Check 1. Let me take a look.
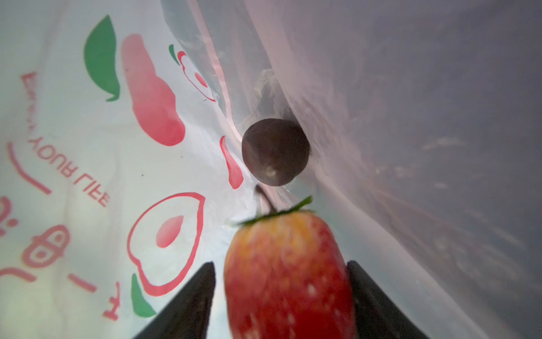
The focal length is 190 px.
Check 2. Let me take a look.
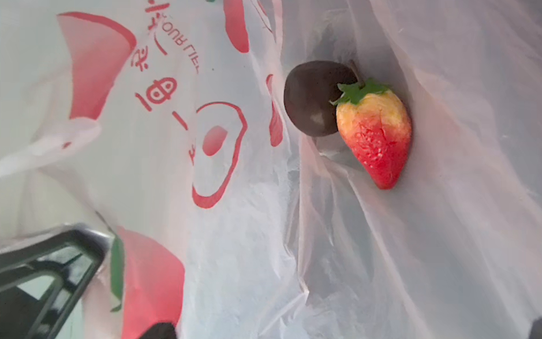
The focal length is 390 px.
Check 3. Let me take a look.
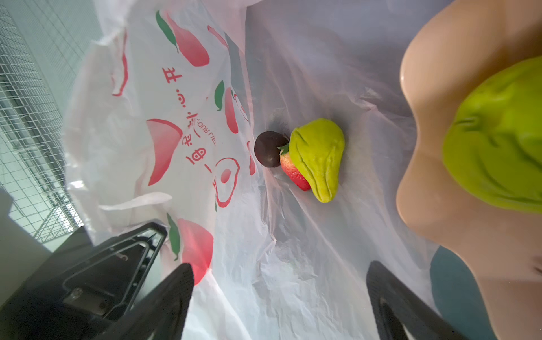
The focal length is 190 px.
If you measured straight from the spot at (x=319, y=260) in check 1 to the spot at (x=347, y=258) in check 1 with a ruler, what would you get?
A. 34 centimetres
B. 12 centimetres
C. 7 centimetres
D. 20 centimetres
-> B.
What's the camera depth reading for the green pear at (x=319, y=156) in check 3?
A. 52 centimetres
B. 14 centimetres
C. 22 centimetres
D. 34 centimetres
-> C.
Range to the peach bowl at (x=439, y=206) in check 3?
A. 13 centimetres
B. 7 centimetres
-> A.
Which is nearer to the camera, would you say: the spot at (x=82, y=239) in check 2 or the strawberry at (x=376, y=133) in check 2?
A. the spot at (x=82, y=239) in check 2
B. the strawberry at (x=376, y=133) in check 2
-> A.
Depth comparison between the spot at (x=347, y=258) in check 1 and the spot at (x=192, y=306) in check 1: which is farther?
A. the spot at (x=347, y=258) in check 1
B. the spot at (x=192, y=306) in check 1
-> A.
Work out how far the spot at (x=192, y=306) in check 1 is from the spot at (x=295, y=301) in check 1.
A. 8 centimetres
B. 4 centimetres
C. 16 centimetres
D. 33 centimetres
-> B.
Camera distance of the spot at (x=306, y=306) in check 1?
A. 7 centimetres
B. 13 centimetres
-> A.
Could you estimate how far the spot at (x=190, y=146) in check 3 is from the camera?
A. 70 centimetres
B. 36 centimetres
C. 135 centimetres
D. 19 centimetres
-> D.
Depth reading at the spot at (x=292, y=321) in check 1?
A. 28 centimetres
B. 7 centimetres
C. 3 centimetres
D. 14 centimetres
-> B.
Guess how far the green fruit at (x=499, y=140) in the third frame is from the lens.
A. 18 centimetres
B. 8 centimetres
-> B.
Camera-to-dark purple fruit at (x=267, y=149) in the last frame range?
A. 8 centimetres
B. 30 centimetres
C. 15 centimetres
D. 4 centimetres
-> B.
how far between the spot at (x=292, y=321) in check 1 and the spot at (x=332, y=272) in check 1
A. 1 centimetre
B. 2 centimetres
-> B.
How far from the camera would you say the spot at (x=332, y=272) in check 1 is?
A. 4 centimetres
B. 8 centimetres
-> B.
